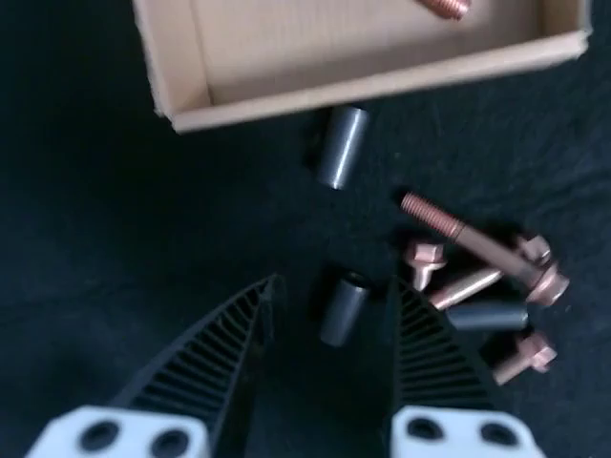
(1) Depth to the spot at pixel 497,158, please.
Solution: 19.6 cm
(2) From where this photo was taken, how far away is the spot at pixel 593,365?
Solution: 20.7 cm
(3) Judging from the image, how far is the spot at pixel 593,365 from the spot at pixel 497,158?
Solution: 11.0 cm
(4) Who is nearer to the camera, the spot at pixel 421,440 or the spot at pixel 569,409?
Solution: the spot at pixel 421,440
